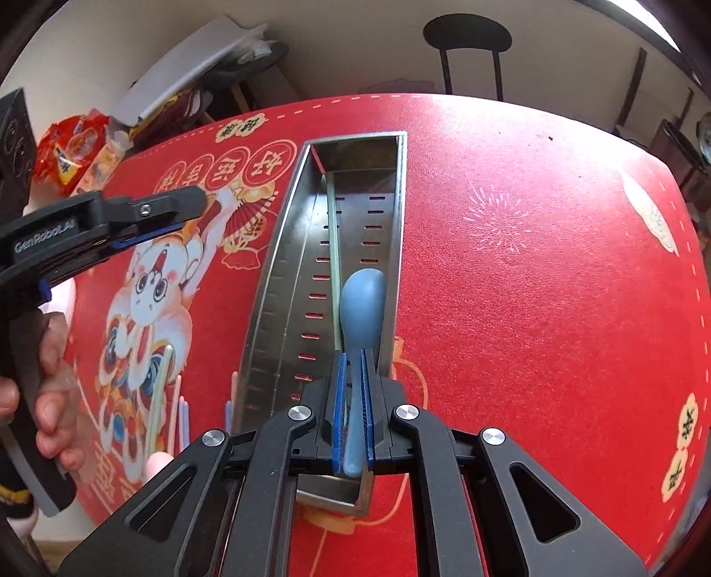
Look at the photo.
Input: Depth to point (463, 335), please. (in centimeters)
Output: Estimated at 17.9 cm.
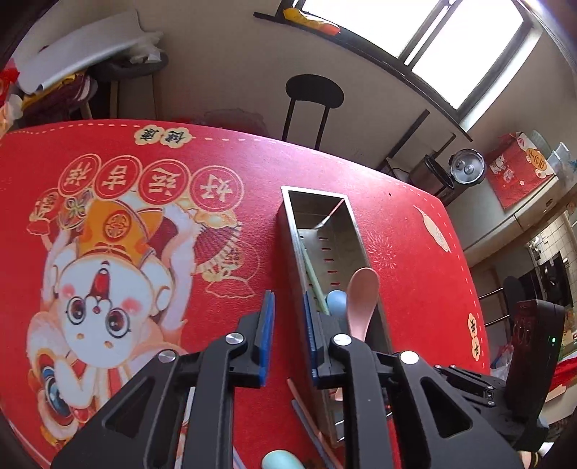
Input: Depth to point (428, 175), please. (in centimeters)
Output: Estimated at 102.1 cm.
